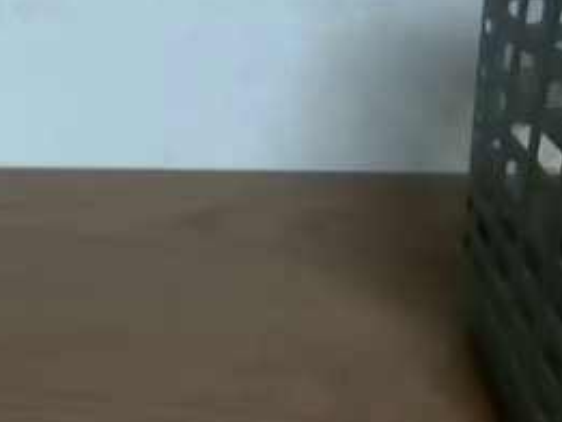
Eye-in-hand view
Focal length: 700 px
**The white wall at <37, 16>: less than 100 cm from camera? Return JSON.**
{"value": true}

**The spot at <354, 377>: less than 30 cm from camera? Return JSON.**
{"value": false}

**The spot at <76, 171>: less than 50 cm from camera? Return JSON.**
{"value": false}

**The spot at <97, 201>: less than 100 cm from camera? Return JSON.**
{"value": true}

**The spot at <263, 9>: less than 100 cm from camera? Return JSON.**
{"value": true}

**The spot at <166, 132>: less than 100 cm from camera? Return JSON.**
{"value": true}

